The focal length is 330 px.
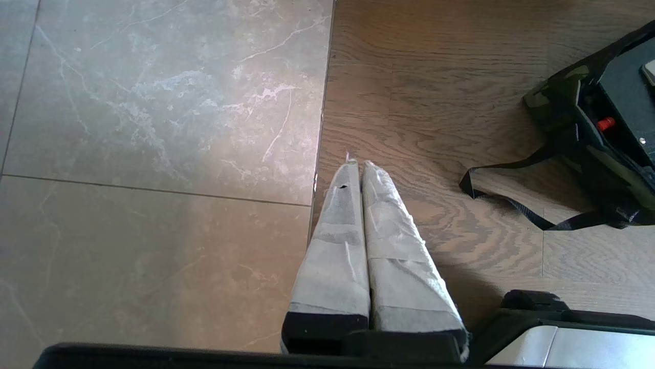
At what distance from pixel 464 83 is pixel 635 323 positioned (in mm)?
464

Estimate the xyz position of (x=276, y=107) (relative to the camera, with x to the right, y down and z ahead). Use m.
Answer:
(-0.109, -0.166, 0.645)

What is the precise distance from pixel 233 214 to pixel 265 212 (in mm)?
60

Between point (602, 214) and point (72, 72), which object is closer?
point (602, 214)

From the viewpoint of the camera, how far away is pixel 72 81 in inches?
25.51

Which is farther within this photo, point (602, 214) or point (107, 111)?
point (107, 111)

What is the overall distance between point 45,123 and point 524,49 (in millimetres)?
968

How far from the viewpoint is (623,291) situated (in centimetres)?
60.9

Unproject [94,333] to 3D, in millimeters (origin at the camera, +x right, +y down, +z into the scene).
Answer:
(-433, 255, 592)

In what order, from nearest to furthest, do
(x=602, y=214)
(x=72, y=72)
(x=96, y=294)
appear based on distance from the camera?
(x=602, y=214)
(x=96, y=294)
(x=72, y=72)

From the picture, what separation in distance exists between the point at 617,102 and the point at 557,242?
26.2 centimetres

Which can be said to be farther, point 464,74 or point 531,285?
point 464,74

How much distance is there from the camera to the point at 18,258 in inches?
24.19

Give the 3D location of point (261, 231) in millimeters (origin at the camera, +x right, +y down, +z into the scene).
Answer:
(-130, 73, 612)

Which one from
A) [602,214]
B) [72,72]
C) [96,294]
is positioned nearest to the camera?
[602,214]

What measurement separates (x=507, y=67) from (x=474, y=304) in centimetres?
46.6

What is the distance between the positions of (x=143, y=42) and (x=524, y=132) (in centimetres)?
78.4

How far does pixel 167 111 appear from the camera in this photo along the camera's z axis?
25.18 inches

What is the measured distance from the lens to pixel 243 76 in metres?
0.652

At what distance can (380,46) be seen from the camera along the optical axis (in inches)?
26.05

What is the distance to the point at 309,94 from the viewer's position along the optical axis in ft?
2.133

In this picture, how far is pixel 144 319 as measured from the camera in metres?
0.590

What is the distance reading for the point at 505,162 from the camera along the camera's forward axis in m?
0.635
